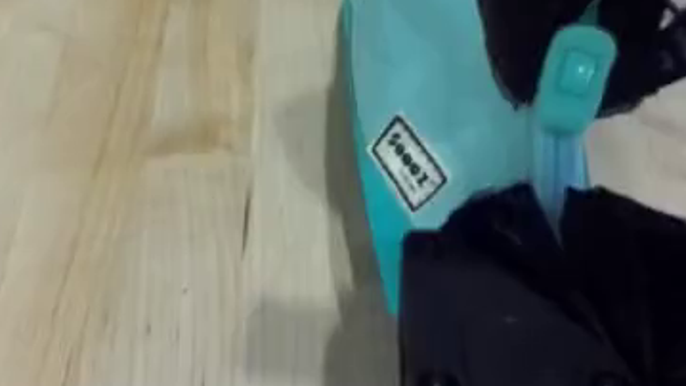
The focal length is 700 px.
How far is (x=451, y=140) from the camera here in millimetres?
223

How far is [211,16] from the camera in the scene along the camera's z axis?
358mm

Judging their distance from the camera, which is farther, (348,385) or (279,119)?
(279,119)

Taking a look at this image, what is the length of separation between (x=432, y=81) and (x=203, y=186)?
0.13 metres

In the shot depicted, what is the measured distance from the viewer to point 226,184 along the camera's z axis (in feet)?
1.01

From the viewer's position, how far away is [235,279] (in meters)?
0.29

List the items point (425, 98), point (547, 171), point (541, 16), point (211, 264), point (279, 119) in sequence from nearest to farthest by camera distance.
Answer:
point (541, 16), point (547, 171), point (425, 98), point (211, 264), point (279, 119)

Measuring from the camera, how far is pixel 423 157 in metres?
0.23

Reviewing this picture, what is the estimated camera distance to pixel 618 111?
203 millimetres

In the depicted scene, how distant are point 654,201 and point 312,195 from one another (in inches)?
6.29

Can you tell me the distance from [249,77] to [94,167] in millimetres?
82

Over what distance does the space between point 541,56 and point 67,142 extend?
0.22 meters

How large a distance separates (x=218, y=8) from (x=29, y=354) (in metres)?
0.19

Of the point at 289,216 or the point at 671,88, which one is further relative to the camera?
the point at 671,88

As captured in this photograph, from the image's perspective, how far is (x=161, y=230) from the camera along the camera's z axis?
0.971 ft

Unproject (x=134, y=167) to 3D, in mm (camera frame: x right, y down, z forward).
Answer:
(-90, -12, 311)

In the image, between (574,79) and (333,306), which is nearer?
(574,79)

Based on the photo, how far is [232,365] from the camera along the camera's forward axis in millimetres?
269

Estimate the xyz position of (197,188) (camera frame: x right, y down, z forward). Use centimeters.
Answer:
(-6.2, -0.2, 30.7)

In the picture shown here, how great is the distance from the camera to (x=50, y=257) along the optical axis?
0.943ft

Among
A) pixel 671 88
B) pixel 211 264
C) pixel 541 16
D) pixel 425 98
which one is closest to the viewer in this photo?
pixel 541 16

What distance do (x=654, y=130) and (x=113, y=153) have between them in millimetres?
258

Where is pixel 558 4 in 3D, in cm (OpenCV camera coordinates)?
(5.5, -4.8, 17.2)
